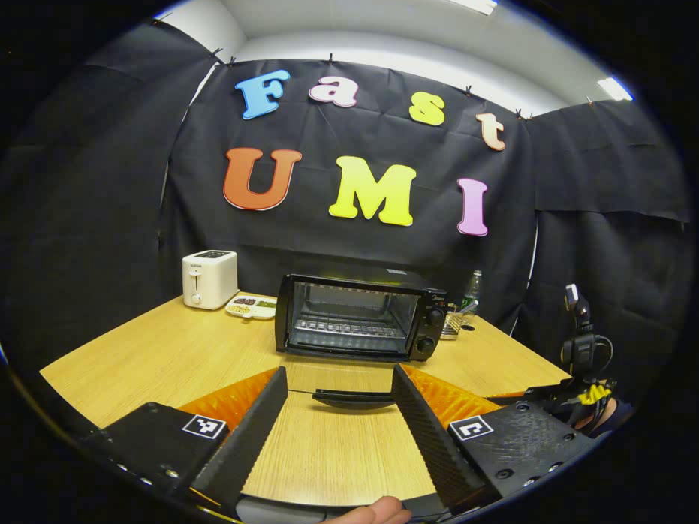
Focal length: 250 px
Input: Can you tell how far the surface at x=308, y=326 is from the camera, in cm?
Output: 45.2 centimeters
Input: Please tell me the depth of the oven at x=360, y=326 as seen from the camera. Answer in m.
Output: 0.491 meters
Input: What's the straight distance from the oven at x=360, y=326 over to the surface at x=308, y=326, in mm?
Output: 112 millimeters
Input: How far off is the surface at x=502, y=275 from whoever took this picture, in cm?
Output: 94.9 centimeters
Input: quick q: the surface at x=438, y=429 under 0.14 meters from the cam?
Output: yes
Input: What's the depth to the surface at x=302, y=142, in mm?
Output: 805 millimeters
